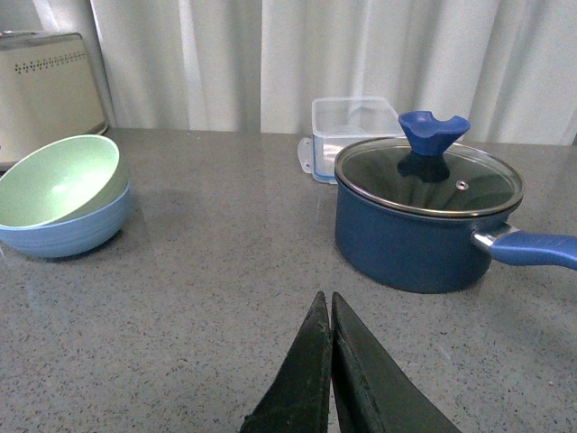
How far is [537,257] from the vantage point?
0.792 feet

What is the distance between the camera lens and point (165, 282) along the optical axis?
1.106 feet

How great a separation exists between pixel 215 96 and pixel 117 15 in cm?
20.9

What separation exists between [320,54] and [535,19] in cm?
35.3

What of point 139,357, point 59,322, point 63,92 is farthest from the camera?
point 63,92

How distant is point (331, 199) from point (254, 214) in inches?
4.19

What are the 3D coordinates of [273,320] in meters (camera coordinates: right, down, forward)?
(-0.013, 0.082, 0.296)

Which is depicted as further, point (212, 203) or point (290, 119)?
point (290, 119)

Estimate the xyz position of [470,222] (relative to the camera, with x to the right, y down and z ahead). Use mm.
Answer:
(139, 1, 274)

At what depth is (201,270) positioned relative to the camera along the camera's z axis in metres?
0.353

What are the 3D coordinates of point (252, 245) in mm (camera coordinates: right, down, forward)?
(-39, 27, 389)

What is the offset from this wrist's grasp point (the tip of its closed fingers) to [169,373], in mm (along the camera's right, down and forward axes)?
(-93, 86, 153)

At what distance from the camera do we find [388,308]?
1.010 ft

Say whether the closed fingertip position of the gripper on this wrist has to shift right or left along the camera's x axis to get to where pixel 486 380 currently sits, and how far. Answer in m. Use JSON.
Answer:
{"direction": "right", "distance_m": 0.130}

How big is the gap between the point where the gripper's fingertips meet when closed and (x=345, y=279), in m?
0.247

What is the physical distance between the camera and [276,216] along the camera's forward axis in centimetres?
44.0

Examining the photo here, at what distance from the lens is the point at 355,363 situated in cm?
7.1

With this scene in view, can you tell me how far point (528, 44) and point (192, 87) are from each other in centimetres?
59.8

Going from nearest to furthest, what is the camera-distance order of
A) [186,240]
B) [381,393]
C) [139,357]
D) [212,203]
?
[381,393] → [139,357] → [186,240] → [212,203]

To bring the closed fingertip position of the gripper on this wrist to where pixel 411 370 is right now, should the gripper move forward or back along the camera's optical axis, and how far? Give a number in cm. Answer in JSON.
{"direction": "forward", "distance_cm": 15.6}

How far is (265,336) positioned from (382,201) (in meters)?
0.141

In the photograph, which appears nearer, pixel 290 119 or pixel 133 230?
pixel 133 230

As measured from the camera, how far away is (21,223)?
1.201 ft

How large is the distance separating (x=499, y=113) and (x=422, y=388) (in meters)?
0.614

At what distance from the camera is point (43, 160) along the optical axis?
0.403 metres

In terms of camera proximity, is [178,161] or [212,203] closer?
[212,203]

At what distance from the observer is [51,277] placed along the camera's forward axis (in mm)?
345
